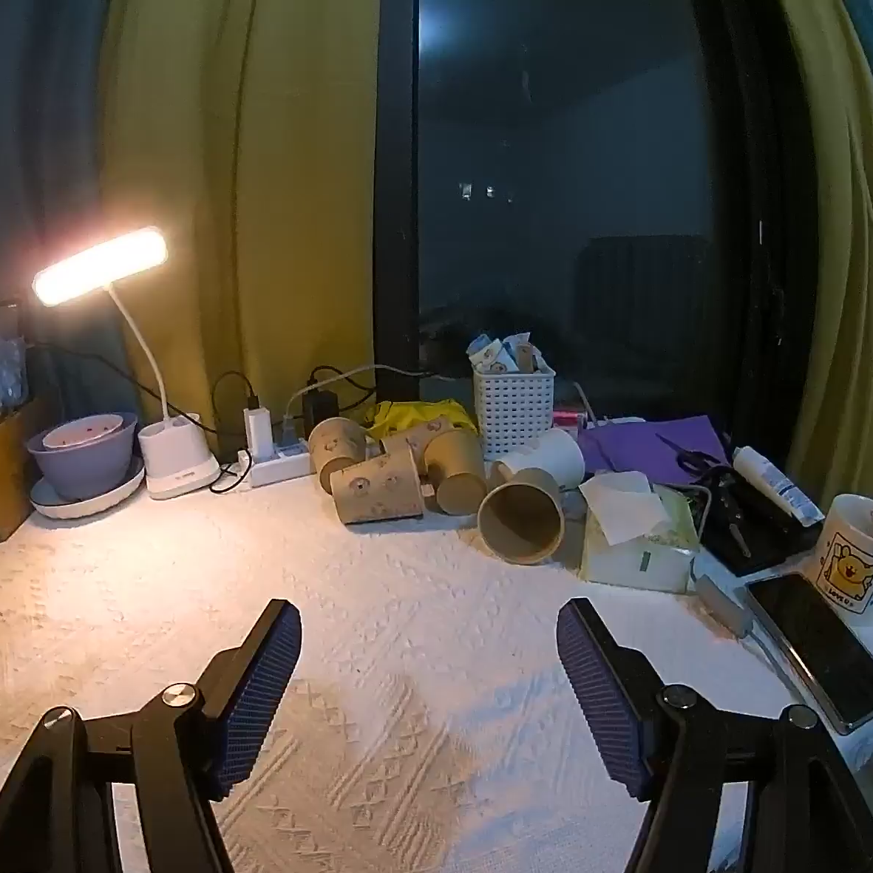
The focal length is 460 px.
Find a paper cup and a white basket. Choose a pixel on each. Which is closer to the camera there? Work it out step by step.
Paper cup: pixel (519, 518), depth ≈ 40.2 cm
White basket: pixel (515, 405), depth ≈ 56.2 cm
Depths: 40.2 < 56.2
Closer: paper cup
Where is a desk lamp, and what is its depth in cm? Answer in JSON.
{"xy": [178, 462], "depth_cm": 53.8}
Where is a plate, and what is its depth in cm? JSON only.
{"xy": [43, 495], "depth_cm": 44.5}
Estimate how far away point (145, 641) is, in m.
0.29
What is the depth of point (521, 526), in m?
0.40
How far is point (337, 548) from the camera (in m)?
0.41
